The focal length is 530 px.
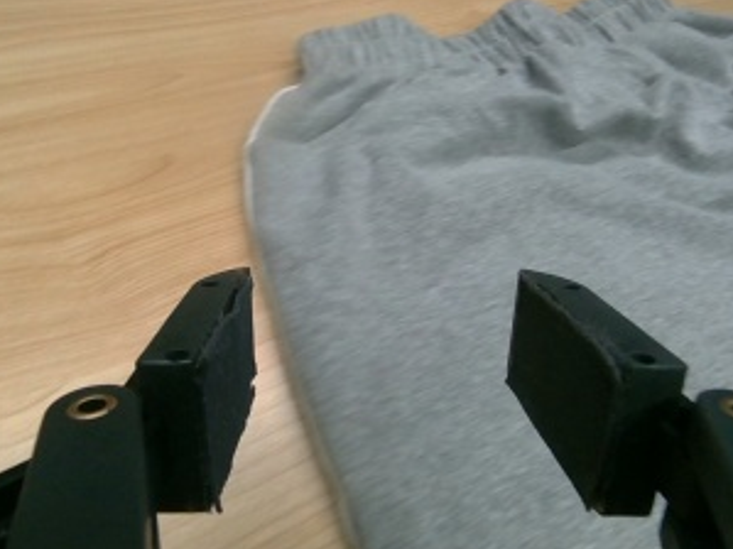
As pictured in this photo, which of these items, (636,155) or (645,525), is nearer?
(645,525)

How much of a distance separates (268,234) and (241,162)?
47mm

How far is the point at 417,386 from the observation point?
18.2 cm

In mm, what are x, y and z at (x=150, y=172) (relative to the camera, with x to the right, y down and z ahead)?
(-94, -44, 226)

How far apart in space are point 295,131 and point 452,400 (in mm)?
150

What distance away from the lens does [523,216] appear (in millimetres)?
243

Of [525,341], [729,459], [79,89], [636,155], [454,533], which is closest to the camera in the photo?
[729,459]

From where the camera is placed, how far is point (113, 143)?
234mm

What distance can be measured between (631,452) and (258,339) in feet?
0.444

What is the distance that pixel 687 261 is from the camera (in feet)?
0.810

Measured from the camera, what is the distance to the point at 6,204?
20.2cm

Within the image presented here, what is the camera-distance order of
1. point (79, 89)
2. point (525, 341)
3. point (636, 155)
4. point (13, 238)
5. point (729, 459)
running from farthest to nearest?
1. point (636, 155)
2. point (79, 89)
3. point (13, 238)
4. point (525, 341)
5. point (729, 459)

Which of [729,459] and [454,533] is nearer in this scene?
[729,459]

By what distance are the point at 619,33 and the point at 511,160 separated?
0.185m

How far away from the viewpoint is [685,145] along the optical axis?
30.0 centimetres

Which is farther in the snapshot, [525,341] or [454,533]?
[454,533]

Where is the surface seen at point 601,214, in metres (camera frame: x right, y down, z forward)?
(0.109, -0.028, 0.255)

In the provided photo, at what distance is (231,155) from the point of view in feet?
0.792

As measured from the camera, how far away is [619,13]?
382 millimetres

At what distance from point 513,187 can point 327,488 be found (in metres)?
0.163

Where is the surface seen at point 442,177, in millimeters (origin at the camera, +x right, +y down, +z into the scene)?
(35, -45, 253)

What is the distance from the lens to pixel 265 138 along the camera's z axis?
0.815 feet

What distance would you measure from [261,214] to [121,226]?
0.183ft
